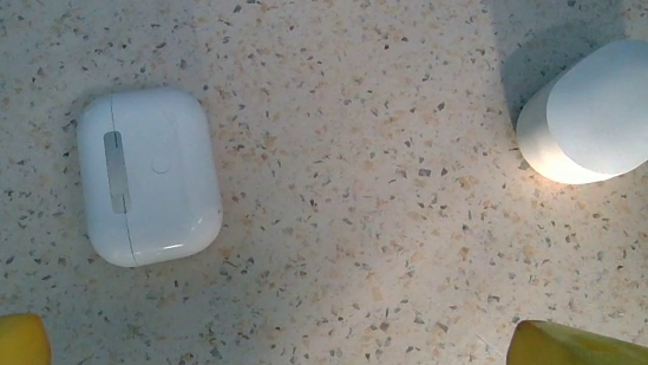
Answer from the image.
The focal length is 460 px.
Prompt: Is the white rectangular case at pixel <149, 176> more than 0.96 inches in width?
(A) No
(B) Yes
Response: (B) Yes

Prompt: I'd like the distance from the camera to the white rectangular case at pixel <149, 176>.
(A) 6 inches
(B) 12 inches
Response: (A) 6 inches

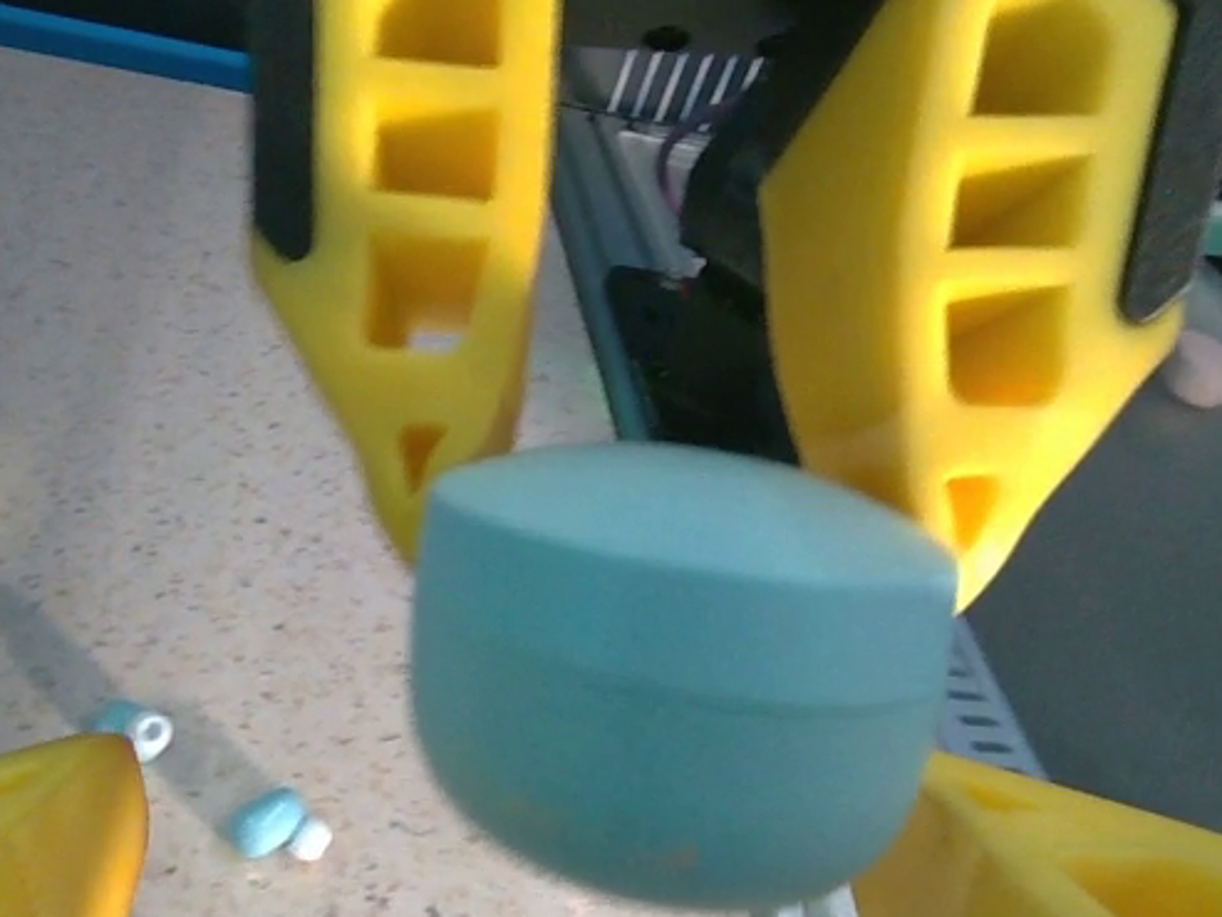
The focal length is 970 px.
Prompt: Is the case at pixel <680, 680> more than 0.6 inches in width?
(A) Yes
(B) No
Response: (A) Yes

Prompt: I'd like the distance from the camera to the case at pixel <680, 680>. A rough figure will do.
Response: 2 inches.

